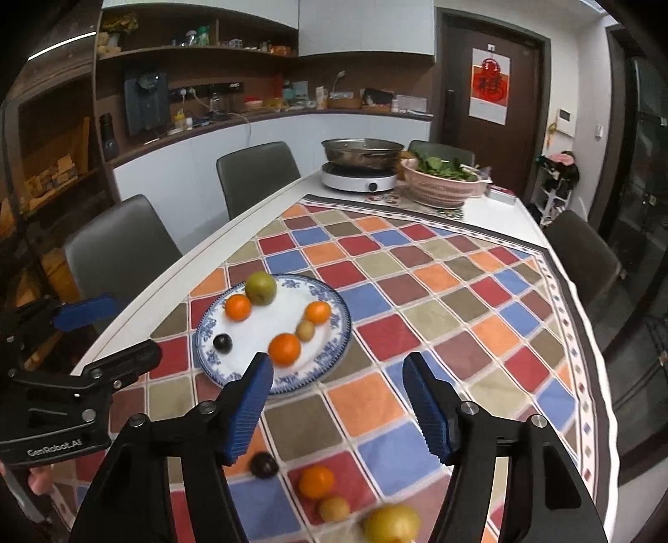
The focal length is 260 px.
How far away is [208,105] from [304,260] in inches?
57.15

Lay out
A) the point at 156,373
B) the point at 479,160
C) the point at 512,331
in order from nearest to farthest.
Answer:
the point at 156,373 → the point at 512,331 → the point at 479,160

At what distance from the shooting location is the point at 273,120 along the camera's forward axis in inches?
49.77

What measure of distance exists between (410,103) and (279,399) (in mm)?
2091

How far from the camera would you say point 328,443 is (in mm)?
226

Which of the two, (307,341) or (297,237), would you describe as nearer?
(307,341)

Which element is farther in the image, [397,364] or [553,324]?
[553,324]

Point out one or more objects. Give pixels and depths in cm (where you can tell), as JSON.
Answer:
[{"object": "yellow pear", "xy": [391, 523]}, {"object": "green pear", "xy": [260, 287], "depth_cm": 35.1}, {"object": "blue-and-white plate", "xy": [338, 334], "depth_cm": 32.3}, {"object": "small yellow fruit", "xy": [334, 508], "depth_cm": 15.7}, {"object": "dark plum", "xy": [222, 343], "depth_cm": 29.6}]

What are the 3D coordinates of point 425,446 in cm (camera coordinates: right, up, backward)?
(9.1, -16.4, -21.9)

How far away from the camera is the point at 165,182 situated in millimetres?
791

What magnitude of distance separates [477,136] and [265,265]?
2.166 metres

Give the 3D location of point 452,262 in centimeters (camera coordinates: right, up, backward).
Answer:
(22.4, 4.9, -46.6)

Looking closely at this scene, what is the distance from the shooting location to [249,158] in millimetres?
821

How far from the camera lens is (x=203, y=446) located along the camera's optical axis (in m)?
0.056

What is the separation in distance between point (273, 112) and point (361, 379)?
162.4 centimetres

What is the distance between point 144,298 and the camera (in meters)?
0.386

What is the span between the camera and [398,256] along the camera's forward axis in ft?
1.577

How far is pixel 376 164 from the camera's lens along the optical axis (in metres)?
0.670
